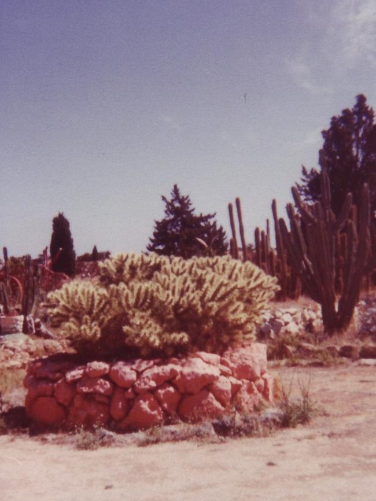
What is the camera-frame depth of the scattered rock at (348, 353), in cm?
928.9
